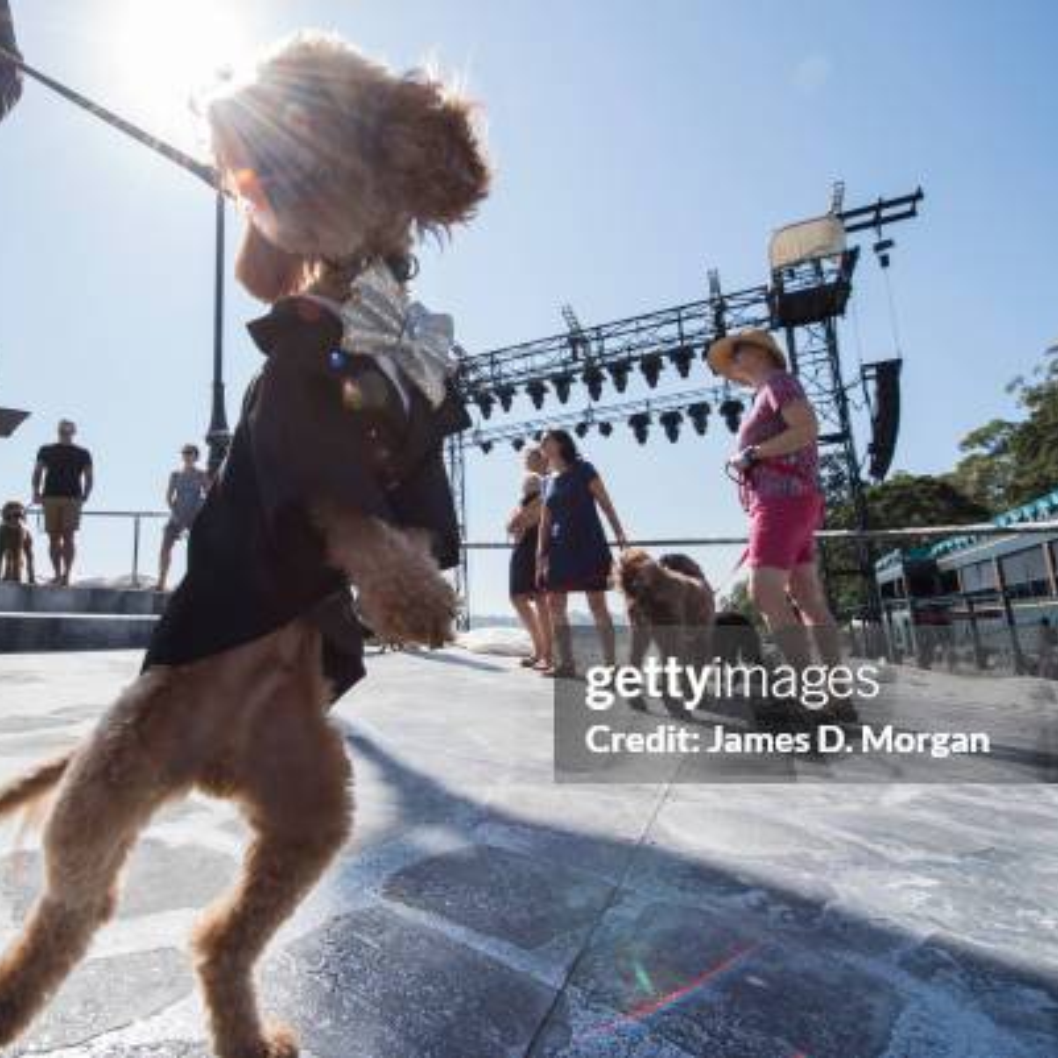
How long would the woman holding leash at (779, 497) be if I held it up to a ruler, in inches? About 68.0 inches, I think.
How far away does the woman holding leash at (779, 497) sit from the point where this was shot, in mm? About 3752 millimetres.
